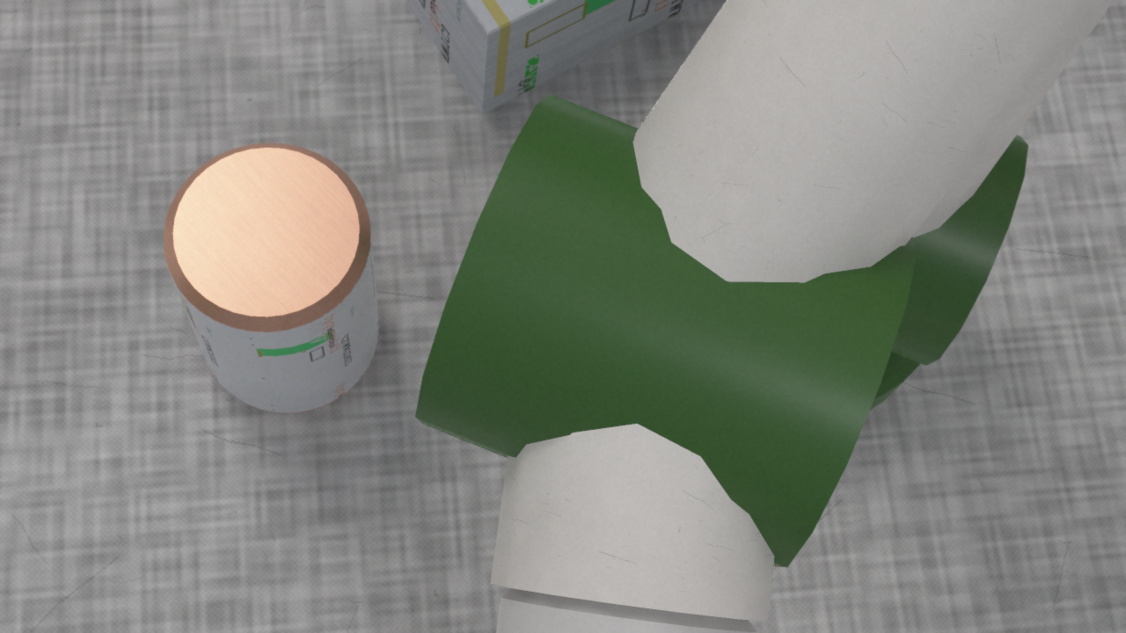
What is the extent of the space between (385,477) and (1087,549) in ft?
0.976

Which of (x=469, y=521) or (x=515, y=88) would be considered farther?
(x=515, y=88)

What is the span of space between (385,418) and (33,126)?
0.673 feet

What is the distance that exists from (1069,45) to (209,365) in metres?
0.358

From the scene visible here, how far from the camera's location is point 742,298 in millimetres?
358

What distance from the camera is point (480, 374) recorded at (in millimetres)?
367

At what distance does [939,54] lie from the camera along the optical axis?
340mm

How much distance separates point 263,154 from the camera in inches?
22.20

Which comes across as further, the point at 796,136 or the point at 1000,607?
the point at 1000,607

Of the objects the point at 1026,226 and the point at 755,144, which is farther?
the point at 1026,226

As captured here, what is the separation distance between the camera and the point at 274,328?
0.545 metres

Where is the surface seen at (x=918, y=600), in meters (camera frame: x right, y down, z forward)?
(0.147, 0.118, 0.640)

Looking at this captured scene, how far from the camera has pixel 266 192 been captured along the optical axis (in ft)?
1.834

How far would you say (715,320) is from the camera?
1.167 feet

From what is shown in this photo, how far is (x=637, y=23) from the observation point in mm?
709

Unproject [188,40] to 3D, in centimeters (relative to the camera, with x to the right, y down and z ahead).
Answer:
(-17.0, -12.5, 70.0)

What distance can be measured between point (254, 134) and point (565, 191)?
35.5cm

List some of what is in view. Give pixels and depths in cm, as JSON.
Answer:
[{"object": "can", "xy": [275, 274], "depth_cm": 54.8}]
